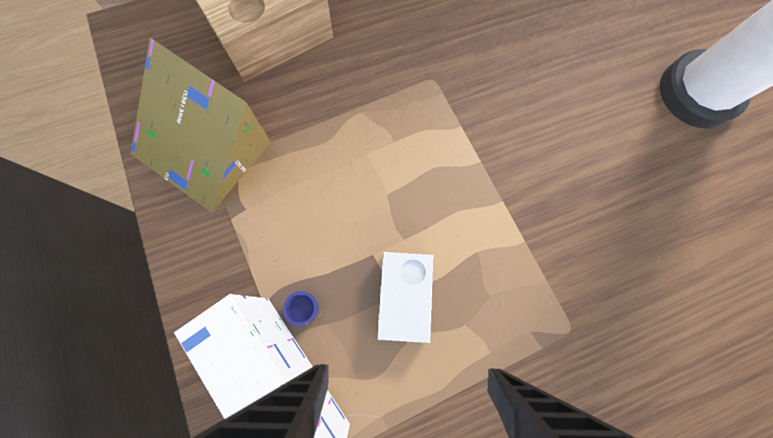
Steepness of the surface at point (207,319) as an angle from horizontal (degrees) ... 0 deg
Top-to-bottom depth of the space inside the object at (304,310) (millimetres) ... 11 millimeters
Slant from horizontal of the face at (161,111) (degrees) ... 40 deg
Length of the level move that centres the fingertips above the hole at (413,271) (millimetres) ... 66 millimeters
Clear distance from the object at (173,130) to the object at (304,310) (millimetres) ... 121 millimeters
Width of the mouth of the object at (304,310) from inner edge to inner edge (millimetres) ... 26 millimeters
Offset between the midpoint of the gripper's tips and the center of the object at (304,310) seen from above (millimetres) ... 90 millimeters
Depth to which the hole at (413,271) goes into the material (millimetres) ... 4 millimeters
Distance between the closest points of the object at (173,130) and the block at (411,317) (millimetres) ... 169 millimeters
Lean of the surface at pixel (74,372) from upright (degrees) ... 0 deg
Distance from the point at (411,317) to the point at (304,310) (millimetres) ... 105 millimeters
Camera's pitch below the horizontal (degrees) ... 76 deg
